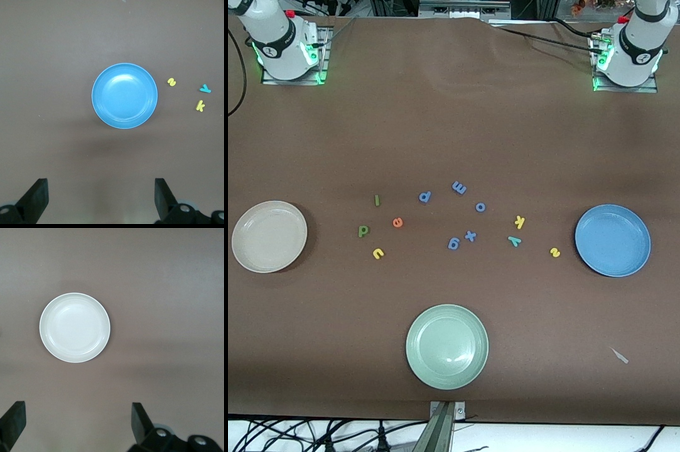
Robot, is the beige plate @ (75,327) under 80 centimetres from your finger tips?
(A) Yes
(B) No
(A) Yes
